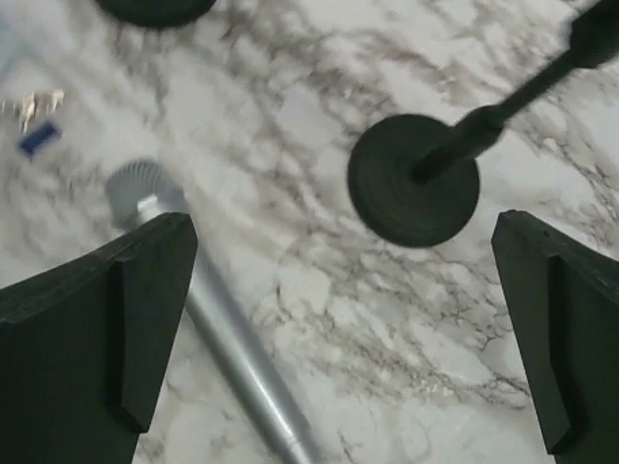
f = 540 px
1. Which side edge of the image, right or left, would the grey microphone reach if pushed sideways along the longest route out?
right
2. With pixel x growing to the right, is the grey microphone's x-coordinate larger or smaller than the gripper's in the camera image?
smaller
